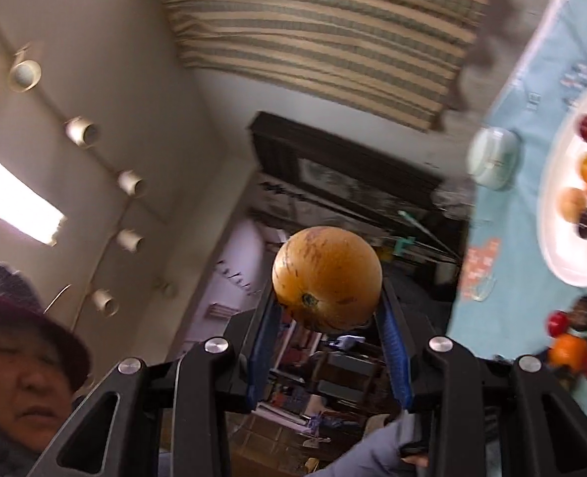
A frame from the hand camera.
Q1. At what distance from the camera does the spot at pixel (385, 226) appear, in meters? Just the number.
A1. 2.159

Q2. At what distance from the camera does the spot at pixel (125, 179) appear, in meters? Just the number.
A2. 1.453

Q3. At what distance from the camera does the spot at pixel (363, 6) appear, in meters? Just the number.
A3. 0.839

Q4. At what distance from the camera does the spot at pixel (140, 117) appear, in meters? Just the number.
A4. 1.531

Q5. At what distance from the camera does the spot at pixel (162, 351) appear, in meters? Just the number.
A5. 2.269

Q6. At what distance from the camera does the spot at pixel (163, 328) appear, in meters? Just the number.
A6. 2.319

